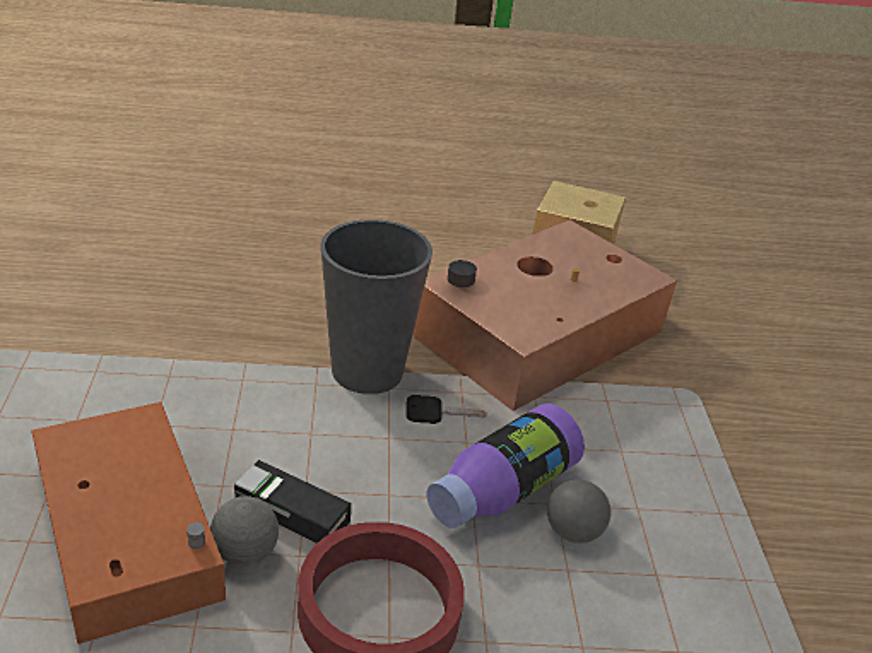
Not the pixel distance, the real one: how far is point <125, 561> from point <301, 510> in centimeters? 10.9 cm.
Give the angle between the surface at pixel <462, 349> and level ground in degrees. 90 deg.
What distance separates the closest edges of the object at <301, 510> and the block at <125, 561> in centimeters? 2.6 cm.
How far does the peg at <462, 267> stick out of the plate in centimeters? 1.1 cm.
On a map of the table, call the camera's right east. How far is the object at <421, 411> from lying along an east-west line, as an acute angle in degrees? 0 deg.
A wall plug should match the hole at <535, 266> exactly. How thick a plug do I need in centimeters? 2.9 cm.
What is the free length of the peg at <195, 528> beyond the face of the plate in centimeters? 1.1 cm.
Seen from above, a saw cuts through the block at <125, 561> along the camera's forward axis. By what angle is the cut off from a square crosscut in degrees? 63 deg.
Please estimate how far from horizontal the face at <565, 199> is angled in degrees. 0 deg.
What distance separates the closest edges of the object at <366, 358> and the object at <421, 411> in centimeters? 1.6 cm.
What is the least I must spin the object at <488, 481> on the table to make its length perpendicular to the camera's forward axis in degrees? 44 deg.
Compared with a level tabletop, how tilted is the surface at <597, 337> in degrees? 90 deg.
